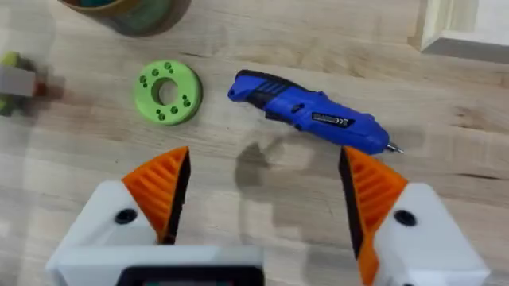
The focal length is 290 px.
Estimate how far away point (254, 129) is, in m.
0.393
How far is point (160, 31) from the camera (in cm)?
41.1
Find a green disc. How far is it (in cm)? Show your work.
Pixel: (161, 71)
Opposite edges: (134, 92), (201, 92)
Span in pixels = 201 - 134 = 67 px
Real span ~ 9.0 cm
Distance from the camera = focal length * real span / span in pixels = 290 * 9.0 / 67 = 39.0 cm
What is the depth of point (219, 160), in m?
0.396
